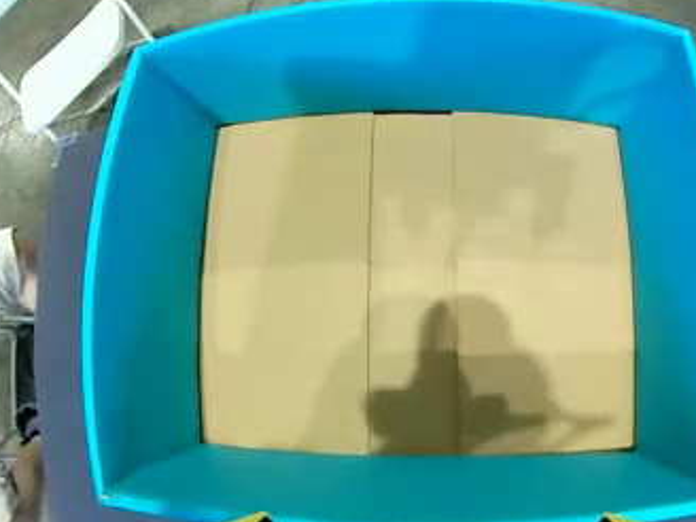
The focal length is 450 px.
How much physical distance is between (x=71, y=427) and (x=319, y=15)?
430 mm

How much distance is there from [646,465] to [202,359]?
13.96 inches

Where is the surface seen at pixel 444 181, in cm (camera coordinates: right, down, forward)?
(7.5, -6.5, 35.0)

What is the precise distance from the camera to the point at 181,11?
1.51 meters

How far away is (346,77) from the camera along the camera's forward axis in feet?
1.07

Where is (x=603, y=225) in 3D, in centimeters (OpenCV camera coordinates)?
(20.2, -3.6, 32.0)

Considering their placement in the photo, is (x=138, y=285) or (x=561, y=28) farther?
(x=138, y=285)

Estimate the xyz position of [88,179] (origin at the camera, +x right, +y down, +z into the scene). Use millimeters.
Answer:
(-288, -102, 431)

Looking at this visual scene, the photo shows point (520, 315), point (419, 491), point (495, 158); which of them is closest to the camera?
point (419, 491)

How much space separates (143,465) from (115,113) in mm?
235

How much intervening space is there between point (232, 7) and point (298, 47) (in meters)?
1.48

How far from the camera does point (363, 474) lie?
0.27 m

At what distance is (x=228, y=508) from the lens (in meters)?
0.20

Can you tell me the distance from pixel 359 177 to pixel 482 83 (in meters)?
0.12

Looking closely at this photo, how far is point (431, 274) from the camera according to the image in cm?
33.8

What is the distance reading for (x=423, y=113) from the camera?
36.6cm

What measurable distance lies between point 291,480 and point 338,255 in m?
0.17

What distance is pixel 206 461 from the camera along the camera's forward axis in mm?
291

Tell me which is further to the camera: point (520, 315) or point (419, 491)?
point (520, 315)

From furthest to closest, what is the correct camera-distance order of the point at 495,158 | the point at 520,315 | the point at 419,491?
the point at 495,158 > the point at 520,315 > the point at 419,491

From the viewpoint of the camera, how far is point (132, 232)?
28.3cm

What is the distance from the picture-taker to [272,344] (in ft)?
1.15

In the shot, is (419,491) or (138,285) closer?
(419,491)
